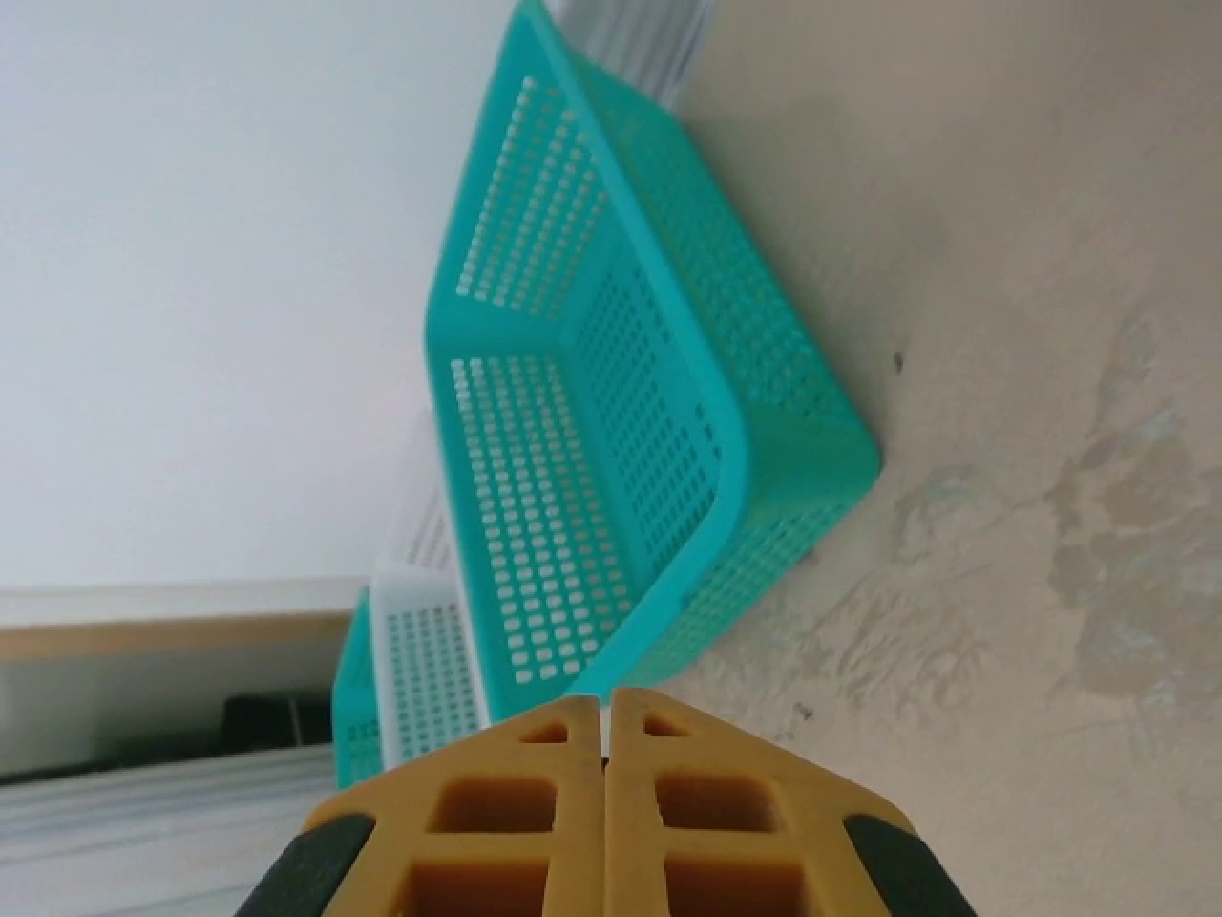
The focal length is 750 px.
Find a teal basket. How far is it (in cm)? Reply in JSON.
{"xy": [655, 440], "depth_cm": 46.2}
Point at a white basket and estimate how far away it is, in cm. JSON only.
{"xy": [426, 667], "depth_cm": 68.0}
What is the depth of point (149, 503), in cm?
69.6
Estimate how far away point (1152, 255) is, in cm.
22.2
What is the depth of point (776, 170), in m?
0.375
